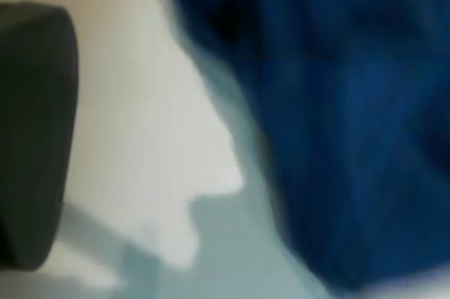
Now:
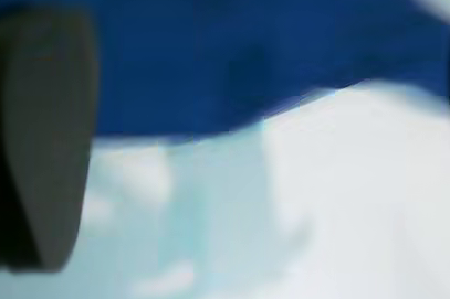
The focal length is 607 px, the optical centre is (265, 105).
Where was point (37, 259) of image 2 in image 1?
on the gripper
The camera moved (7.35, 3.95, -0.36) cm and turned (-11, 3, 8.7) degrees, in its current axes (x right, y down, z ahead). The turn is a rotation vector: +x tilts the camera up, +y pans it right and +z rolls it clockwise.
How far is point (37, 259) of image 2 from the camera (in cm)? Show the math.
Same point in image 1: it moves with the camera, so can't triangulate
Depth by eye ≈ 8.3 cm
